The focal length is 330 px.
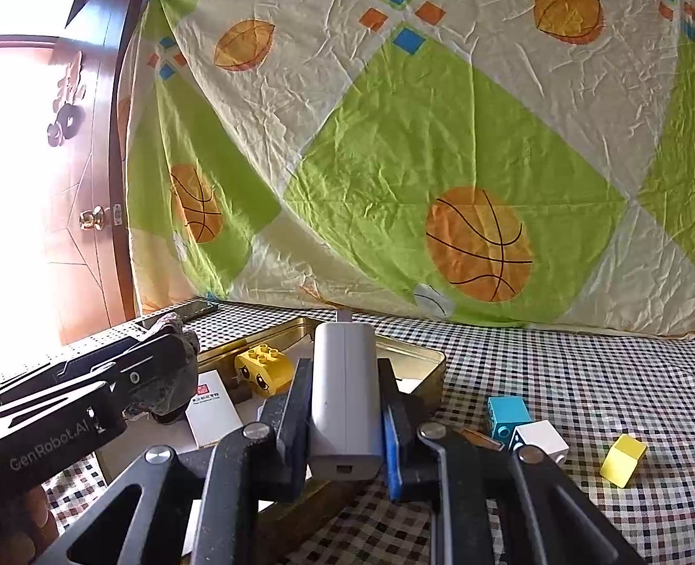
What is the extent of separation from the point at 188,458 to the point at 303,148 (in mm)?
486

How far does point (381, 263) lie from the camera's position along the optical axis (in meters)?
0.495

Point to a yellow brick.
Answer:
[623, 460]

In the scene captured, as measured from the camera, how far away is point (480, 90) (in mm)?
369

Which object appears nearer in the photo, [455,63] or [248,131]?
[455,63]

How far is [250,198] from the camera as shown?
55.5 centimetres

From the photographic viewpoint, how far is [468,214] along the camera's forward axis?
420mm

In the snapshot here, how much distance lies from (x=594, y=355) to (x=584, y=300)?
8.3cm

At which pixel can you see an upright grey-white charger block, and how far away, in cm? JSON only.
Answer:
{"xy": [345, 396], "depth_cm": 9.1}

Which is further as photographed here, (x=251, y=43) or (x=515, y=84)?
(x=251, y=43)

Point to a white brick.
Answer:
[541, 441]

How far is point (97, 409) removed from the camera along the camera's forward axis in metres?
0.076

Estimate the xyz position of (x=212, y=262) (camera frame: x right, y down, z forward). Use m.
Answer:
(-0.259, -0.038, 0.590)

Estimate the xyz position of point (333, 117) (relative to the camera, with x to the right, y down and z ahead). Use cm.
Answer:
(-1.9, -24.9, 45.0)

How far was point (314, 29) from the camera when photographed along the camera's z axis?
42.0 centimetres

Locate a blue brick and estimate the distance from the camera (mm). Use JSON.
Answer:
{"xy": [507, 415], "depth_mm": 223}

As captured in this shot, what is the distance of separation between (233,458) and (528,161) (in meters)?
0.458

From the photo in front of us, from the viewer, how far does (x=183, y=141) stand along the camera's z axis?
1.827ft

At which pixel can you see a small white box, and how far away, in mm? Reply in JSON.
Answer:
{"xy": [213, 407], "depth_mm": 232}

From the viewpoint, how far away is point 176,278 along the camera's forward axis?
684 mm

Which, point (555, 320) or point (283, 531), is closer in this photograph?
point (283, 531)

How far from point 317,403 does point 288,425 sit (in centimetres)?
1.3
